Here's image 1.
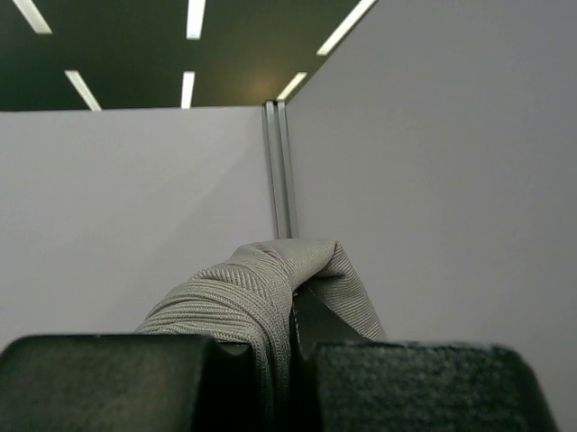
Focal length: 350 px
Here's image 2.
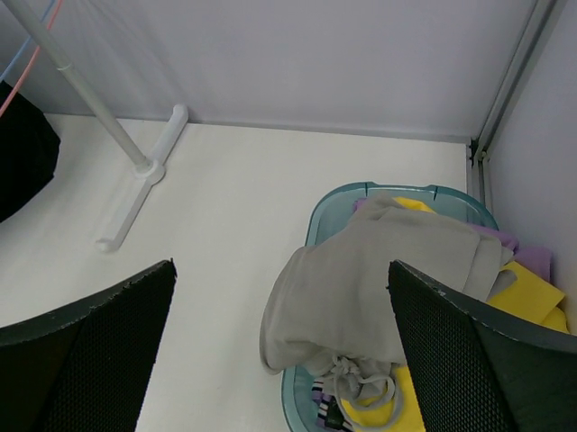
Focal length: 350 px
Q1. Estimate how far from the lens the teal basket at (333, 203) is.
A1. 20.8 inches

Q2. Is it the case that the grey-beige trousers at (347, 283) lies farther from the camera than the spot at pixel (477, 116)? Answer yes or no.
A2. no

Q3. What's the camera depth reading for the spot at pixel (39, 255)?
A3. 25.4 inches

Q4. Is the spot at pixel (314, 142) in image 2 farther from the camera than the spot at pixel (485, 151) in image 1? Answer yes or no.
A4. yes

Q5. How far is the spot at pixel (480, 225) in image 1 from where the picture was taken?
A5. 10.0 inches

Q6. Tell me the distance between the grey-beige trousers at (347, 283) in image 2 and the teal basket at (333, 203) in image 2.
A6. 8.7 inches

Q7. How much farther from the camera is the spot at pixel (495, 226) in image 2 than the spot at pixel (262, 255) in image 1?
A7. 14.2 inches

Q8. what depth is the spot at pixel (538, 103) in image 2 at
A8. 18.8 inches

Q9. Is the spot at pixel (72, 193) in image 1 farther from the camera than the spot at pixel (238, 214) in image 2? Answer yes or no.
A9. no

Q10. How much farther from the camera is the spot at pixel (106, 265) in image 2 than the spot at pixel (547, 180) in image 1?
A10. 16.0 inches

